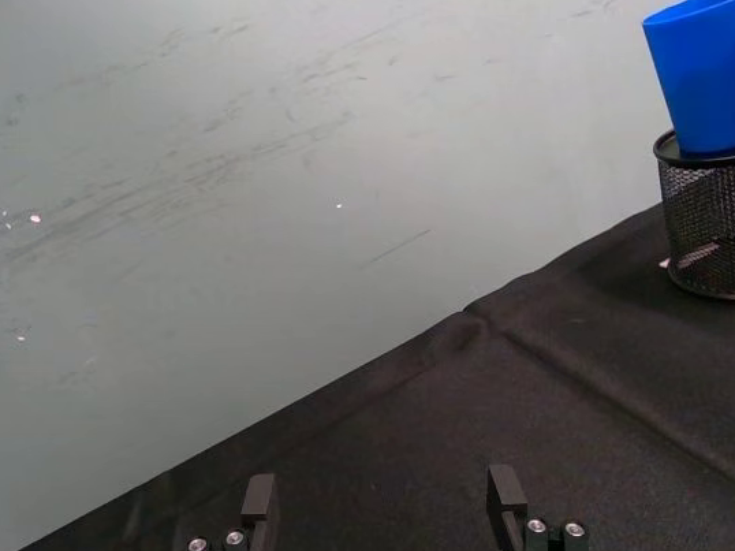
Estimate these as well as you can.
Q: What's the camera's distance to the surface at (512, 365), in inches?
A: Around 14.3 inches
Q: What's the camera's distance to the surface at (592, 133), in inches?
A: Around 31.3 inches
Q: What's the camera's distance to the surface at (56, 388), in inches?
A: Around 24.8 inches
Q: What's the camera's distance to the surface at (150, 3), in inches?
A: Around 21.7 inches
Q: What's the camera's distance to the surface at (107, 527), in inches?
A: Around 14.4 inches
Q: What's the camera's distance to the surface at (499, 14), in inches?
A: Around 27.1 inches
